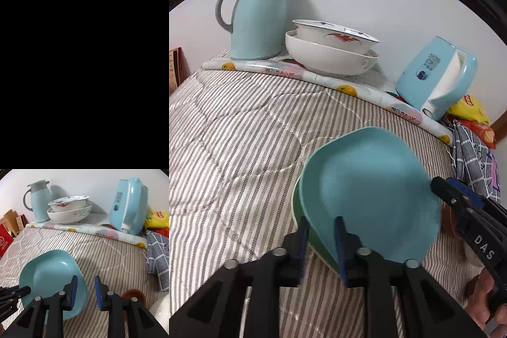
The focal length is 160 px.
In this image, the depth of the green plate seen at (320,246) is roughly 0.108 meters.
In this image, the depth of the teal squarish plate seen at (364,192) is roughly 0.156 meters.
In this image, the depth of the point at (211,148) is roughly 0.157 meters.
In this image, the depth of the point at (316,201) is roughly 0.128 meters.
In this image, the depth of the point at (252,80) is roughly 0.232 meters.
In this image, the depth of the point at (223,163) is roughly 0.155 meters.
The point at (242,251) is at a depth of 0.122 meters.
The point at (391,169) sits 0.172 meters from the camera.
